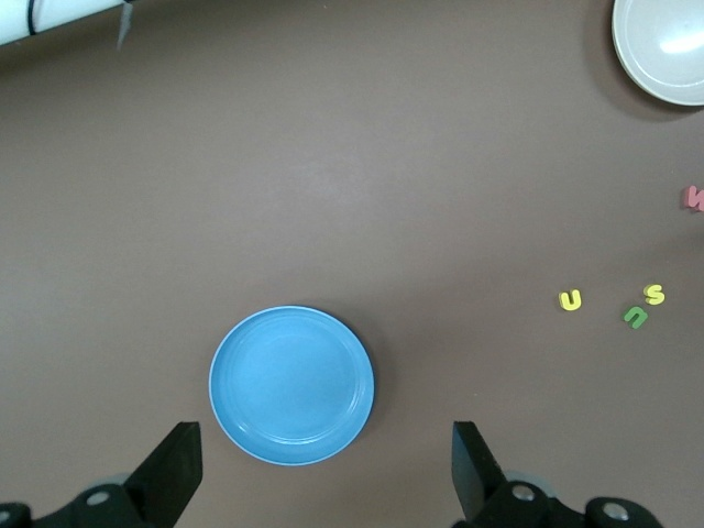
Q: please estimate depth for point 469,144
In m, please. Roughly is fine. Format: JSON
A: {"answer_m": 0.51}
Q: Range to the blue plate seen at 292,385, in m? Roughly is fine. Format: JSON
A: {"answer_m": 0.53}
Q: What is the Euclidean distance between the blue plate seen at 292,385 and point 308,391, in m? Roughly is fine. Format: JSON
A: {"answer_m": 0.02}
